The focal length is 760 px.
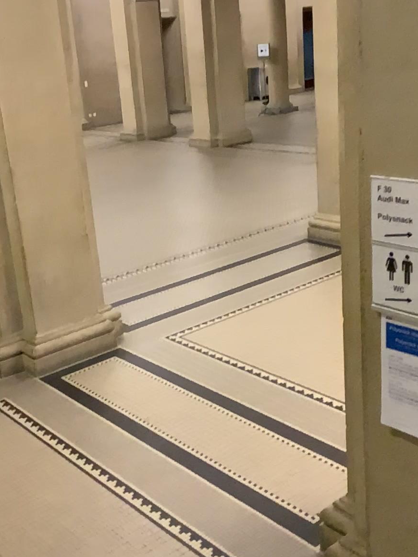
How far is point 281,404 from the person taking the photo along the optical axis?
493cm

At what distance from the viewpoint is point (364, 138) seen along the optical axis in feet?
7.96

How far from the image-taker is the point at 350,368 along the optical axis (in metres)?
2.75

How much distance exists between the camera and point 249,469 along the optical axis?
4221 millimetres

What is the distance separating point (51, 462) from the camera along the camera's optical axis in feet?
14.5

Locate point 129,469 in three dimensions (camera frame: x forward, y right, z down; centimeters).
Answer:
(429, -44, 107)

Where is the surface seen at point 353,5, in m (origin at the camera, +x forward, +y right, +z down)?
(2.37, 0.45, -0.85)

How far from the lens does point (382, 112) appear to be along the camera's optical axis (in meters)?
2.36

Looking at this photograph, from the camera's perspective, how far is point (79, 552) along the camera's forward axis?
11.9 feet

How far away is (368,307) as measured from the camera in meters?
2.62

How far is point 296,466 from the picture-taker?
13.9 feet
